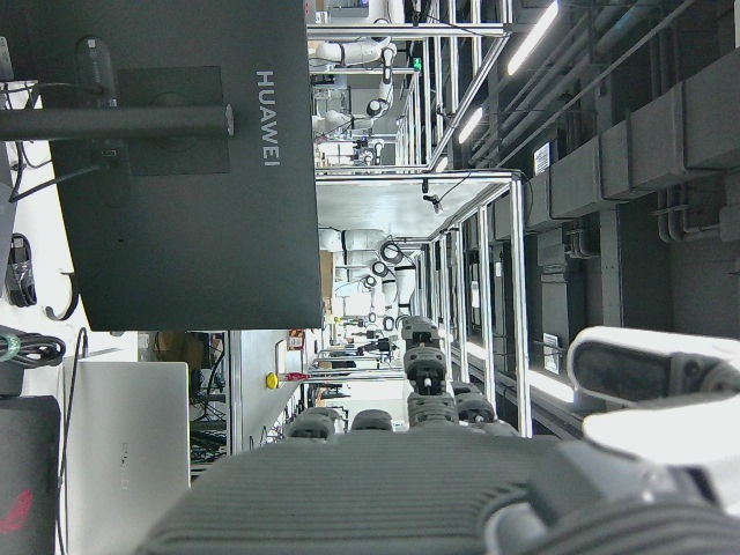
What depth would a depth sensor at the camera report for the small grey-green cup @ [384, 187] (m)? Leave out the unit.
Not in frame.
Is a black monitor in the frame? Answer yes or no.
Yes.
